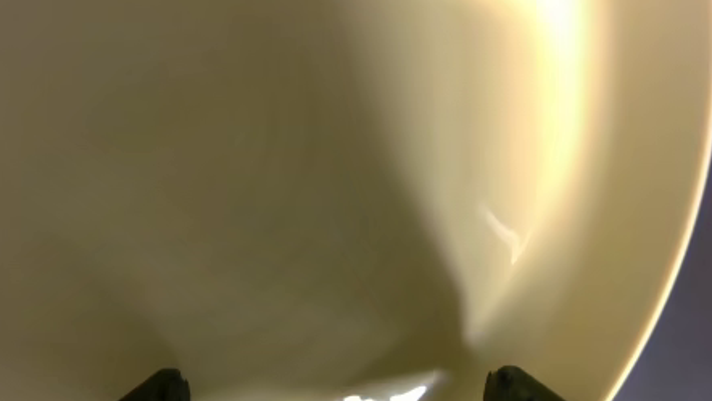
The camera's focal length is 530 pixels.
**Please determine how far apart point (28, 200) and point (99, 73) are. In centimeters, please. Digits only.**
2.5

**distance camera point (662, 97)
In centimeters, please. Digits only.**
10.2

**dist point (662, 97) to point (210, 87), in centimeters? Digits only.**
8.5

**For this image, determine the depth of point (293, 384). In centimeters, please. Digits only.**
10.2

**I want to know how far point (126, 324) is from point (709, 351). In centimeters, please. Digits only.**
12.6

**What depth does the camera see point (126, 324) at, in centimeters? Digits only.**
9.3

